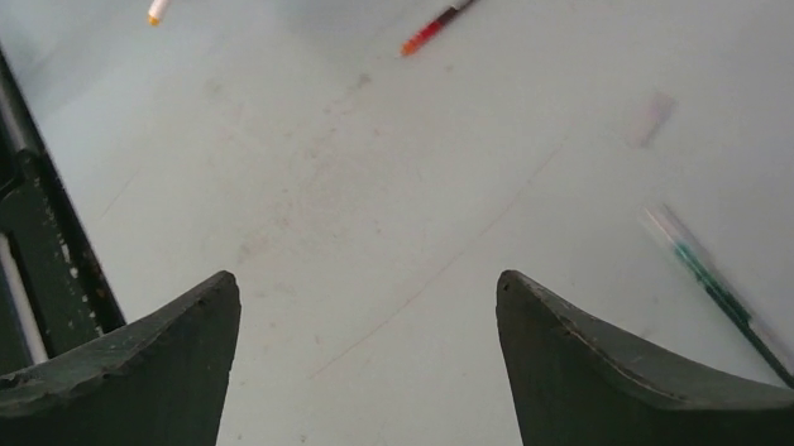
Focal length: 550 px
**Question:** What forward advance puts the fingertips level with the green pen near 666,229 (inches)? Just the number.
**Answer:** 4.9

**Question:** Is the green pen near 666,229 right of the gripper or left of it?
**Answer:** right

